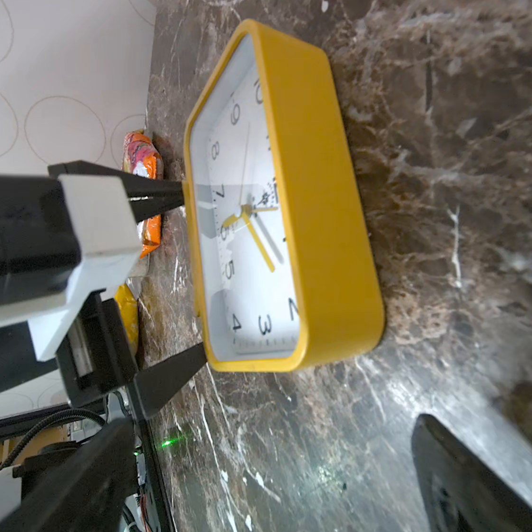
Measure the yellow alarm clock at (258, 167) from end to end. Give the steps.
Real size ~ 14.1 cm
Opposite edges: (230, 38), (303, 367)
Apparent size = sqrt((303 - 230)**2 + (367 - 38)**2) = 337 px
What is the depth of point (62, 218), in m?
0.100
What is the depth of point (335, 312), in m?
0.116
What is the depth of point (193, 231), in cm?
20.0
